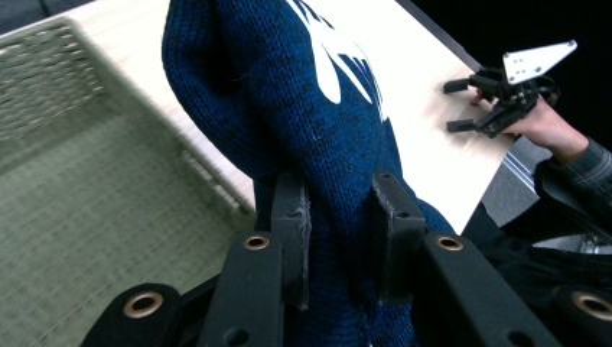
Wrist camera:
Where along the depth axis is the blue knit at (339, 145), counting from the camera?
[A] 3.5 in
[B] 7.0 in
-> A
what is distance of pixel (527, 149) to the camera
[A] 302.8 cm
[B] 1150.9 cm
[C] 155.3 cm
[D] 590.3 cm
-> C
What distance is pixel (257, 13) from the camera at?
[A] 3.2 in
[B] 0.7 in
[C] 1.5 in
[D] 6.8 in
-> A
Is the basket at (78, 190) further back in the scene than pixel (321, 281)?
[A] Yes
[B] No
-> A
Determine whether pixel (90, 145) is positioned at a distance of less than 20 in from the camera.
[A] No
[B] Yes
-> B
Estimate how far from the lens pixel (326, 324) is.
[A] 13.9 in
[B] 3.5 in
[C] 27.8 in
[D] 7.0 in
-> B
